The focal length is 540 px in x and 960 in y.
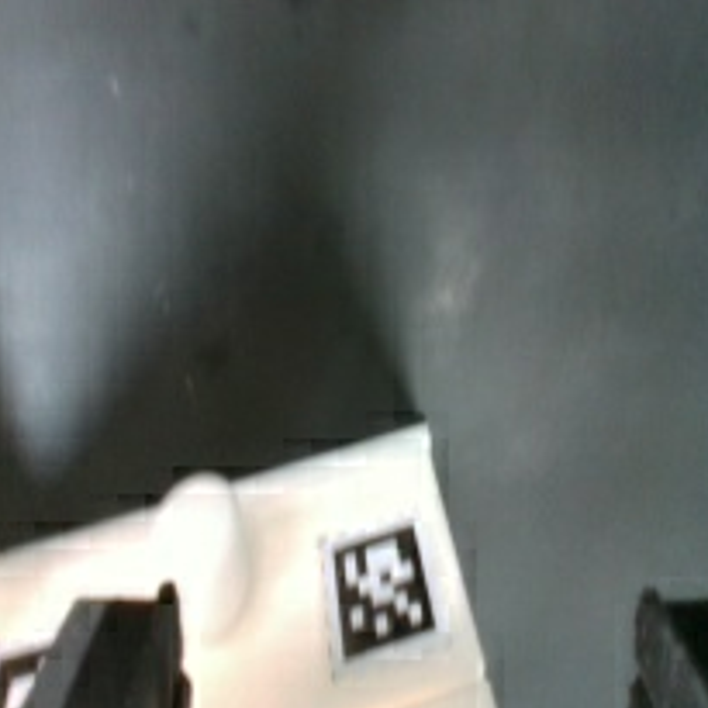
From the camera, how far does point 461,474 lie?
0.510 ft

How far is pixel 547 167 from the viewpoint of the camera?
0.13 metres

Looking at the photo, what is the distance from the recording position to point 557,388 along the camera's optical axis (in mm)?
152

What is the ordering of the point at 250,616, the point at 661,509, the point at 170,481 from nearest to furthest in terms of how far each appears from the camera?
the point at 250,616 < the point at 170,481 < the point at 661,509

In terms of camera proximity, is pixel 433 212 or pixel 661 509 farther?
pixel 661 509

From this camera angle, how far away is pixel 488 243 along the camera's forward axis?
136 mm

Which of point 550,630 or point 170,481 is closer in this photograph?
point 170,481

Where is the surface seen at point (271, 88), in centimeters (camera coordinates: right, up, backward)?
(-1.8, 3.2, -11.7)

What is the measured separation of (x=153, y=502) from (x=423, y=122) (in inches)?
3.39

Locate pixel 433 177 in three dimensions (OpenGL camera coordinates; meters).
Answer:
(0.019, 0.023, -0.128)

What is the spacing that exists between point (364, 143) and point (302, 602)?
0.196ft

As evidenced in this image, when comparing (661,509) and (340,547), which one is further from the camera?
(661,509)

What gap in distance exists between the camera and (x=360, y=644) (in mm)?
115

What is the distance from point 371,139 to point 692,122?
3.23 inches

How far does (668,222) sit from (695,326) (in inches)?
0.94

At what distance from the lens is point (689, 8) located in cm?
12.6

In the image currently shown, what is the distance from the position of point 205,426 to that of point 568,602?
0.12m

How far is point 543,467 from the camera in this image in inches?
6.28

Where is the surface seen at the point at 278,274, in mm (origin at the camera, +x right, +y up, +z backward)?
(-18, 11, -129)

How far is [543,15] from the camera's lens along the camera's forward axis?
0.12 m

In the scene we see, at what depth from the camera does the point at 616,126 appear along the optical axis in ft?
0.43

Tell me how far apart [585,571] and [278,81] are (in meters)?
0.13

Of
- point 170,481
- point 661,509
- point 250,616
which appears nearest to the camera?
point 250,616
